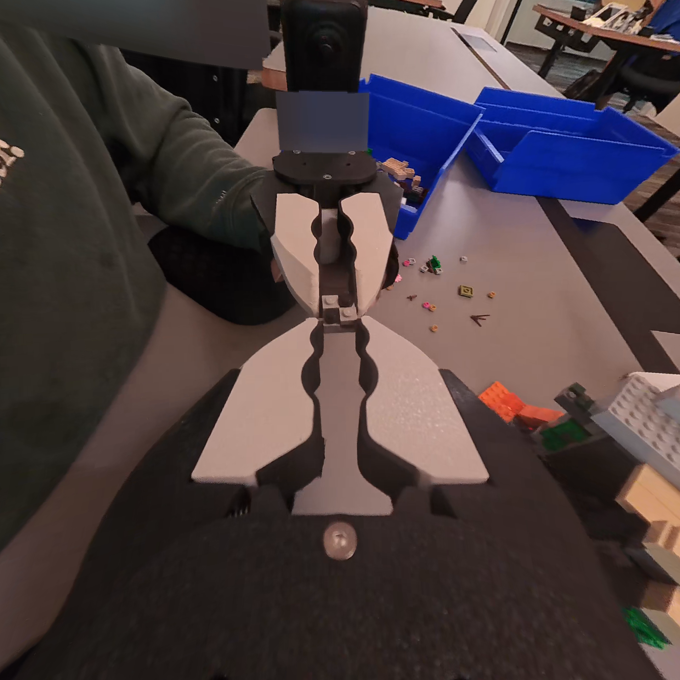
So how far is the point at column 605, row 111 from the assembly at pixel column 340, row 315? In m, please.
0.851 metres
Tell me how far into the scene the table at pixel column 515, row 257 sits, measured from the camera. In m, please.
0.419 metres
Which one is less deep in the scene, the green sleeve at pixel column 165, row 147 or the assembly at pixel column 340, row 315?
The assembly
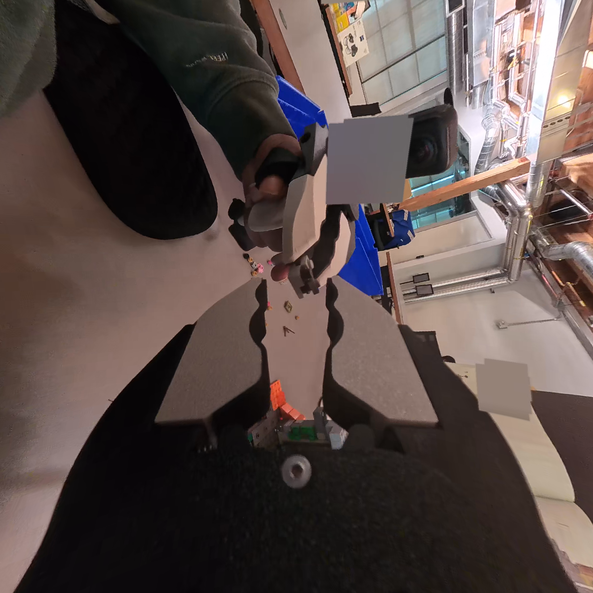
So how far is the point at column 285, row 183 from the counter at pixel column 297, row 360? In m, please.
0.315 metres
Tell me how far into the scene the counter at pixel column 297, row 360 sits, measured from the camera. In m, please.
0.422 metres
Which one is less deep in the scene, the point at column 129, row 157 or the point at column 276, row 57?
The point at column 129, row 157
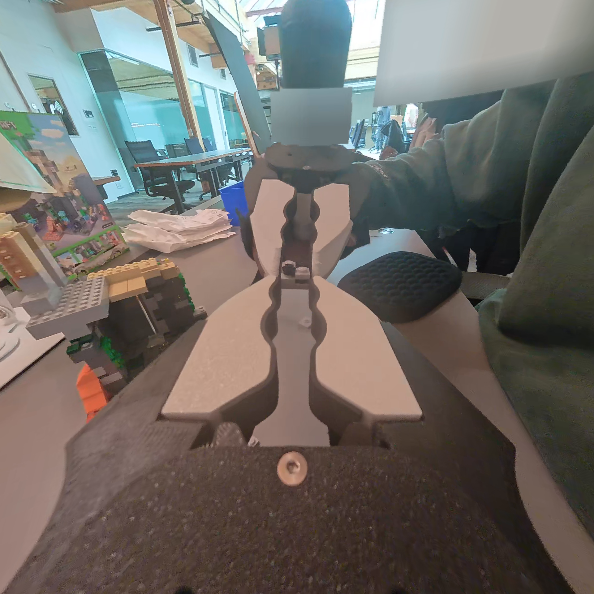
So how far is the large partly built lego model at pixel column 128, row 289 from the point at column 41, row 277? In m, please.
0.060 metres
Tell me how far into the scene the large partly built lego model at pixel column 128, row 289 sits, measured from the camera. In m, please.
0.245 metres
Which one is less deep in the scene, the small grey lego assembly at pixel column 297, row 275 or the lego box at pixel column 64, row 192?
The small grey lego assembly
